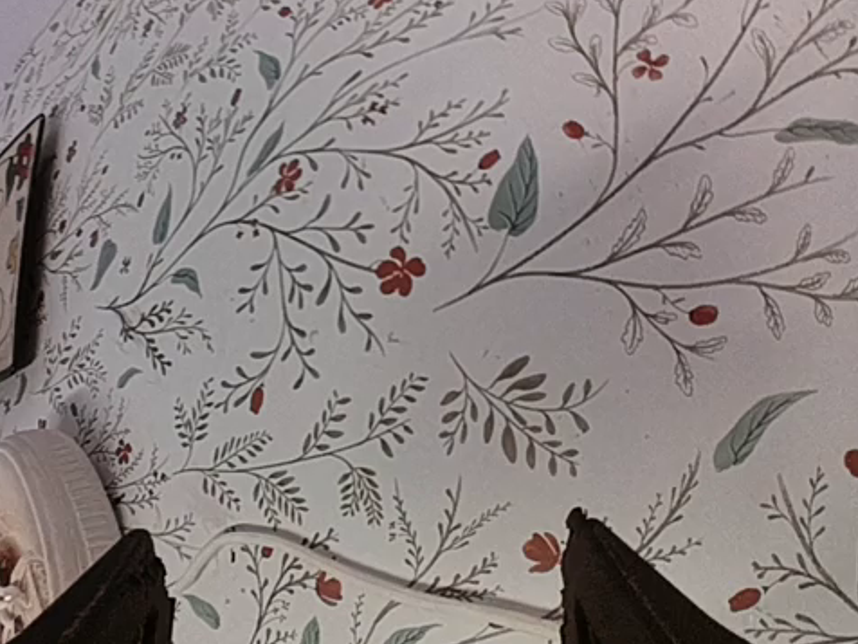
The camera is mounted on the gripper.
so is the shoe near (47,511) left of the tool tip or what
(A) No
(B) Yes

B

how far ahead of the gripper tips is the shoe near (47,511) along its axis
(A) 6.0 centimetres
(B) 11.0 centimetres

B

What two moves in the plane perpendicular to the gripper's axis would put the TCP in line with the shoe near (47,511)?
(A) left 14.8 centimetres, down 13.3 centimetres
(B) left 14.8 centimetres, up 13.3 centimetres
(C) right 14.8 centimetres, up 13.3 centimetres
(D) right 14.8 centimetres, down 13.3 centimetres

A

